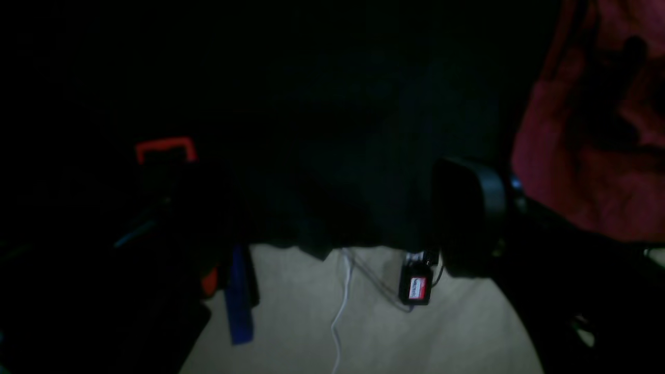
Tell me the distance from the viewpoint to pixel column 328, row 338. I'd estimate 105.3 centimetres.
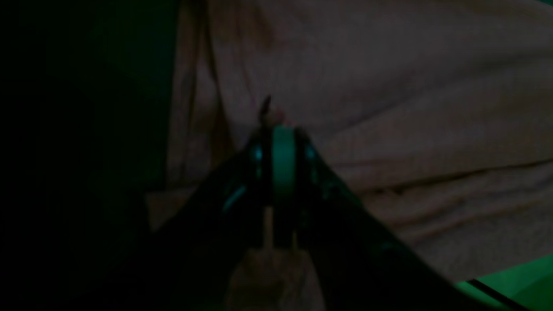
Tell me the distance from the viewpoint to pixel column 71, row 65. I'd estimate 13.7 centimetres.
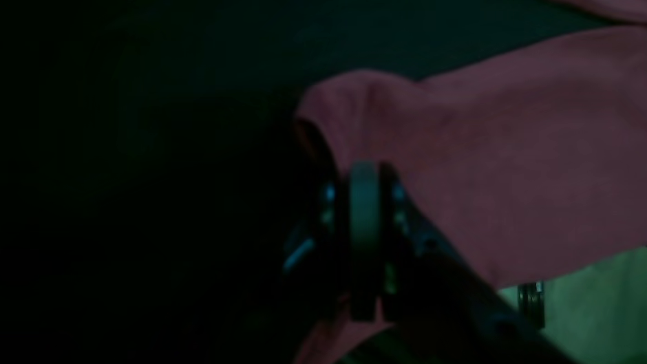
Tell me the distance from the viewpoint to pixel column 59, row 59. I'd estimate 9.9 centimetres.
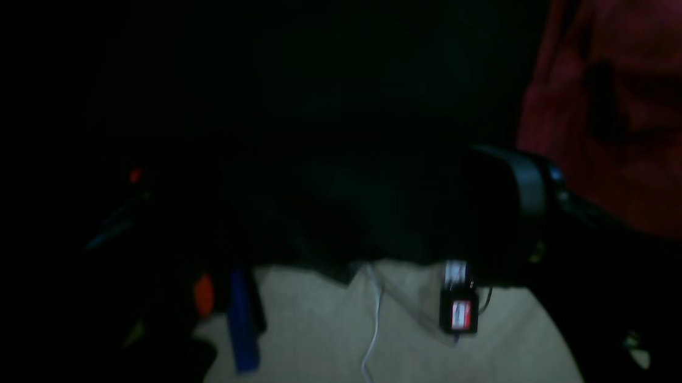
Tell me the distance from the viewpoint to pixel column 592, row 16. I'd estimate 19.2 centimetres.
